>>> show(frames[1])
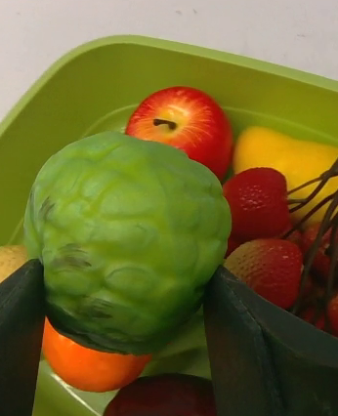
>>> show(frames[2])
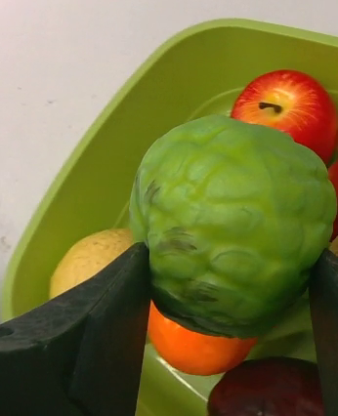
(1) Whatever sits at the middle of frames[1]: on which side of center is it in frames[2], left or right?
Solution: Right
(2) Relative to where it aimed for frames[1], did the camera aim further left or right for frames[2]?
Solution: Left
